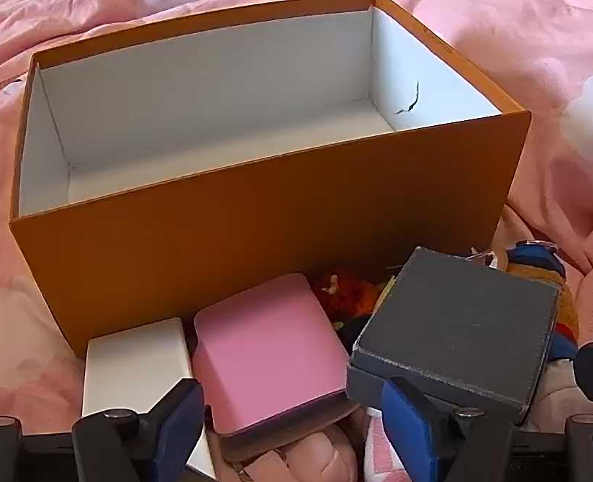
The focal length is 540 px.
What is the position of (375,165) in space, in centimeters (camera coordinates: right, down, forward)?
(4.1, -4.0, 28.0)

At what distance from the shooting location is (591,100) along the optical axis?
1.153 ft

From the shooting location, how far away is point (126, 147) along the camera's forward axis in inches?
18.04

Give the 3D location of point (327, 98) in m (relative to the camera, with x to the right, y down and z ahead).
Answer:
(0.029, -0.135, 0.496)

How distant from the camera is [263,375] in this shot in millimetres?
255

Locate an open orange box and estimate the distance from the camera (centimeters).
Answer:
(262,226), 28.5 centimeters

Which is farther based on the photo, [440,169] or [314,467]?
[440,169]

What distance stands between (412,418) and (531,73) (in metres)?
0.38

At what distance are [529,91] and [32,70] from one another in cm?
39.3

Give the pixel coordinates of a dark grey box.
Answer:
(463,332)

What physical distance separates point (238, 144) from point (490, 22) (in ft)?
0.89

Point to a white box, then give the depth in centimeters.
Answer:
(135, 370), 26.7 centimeters

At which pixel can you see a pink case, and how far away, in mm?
[268, 357], 265 mm

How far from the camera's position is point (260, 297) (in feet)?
1.00

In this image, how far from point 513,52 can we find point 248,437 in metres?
0.40

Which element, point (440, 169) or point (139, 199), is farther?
point (440, 169)

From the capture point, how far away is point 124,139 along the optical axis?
0.45m

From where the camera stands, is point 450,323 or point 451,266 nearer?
point 450,323

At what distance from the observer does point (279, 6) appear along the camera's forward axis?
41.6 centimetres

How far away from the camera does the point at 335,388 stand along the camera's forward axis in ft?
0.77

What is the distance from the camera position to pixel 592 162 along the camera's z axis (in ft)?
1.13
